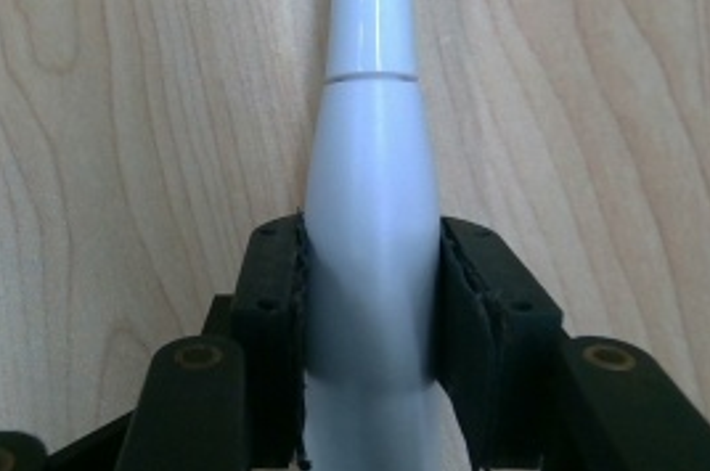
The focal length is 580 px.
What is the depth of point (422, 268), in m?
0.09
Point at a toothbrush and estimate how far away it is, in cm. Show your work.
Location: (372, 210)
Opposite edges: (308, 227), (438, 227)
Size in the image = 438 − 308 = 130 px
Physical size ≈ 2.1 cm
Distance from the camera = focal length × physical size ÷ size in the image = 580 × 2.1 ÷ 130 = 9.4 cm
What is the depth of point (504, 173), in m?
0.12
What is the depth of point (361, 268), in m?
0.09
